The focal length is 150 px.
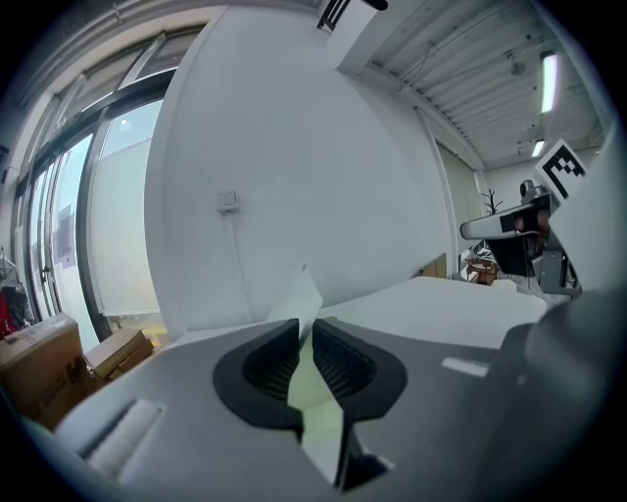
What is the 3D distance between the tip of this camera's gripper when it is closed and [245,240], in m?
0.538

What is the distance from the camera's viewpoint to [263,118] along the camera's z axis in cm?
57.7

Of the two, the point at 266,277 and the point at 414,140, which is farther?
the point at 414,140

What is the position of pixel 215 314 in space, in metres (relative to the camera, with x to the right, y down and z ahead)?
(-0.391, 0.270, 0.512)

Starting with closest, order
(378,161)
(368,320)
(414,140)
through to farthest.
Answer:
1. (368,320)
2. (378,161)
3. (414,140)

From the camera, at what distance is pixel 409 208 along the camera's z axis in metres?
0.924

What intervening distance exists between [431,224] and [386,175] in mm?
636

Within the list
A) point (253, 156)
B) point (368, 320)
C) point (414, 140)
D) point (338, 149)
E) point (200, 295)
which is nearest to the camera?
point (368, 320)

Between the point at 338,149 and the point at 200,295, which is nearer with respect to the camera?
the point at 200,295

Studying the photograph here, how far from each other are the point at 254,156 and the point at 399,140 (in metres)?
1.153

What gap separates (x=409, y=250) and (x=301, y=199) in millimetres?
796

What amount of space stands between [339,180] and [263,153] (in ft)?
1.293

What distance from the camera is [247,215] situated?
1.867ft

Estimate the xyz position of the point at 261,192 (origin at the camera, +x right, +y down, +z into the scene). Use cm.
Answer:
(-21.1, -23.5, 58.6)

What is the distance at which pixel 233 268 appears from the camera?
1.796 feet

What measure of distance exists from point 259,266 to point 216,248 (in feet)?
0.613

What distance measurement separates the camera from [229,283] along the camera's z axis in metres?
0.540

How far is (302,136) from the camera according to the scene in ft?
2.122

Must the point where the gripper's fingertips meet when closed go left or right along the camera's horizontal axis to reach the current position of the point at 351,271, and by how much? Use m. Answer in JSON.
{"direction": "right", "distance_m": 0.195}

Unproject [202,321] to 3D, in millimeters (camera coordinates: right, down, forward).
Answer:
(-446, 300, 490)

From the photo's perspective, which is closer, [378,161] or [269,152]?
[269,152]

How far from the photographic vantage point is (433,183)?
3.717 ft

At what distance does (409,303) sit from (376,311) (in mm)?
135

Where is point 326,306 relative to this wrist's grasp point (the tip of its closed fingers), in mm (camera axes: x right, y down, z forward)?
(67, 225, 565)

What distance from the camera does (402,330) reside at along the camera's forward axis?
1.132ft

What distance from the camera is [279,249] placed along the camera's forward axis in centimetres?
61.2

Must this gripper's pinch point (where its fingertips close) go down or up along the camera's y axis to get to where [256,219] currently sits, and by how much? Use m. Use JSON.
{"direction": "up", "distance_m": 0.173}
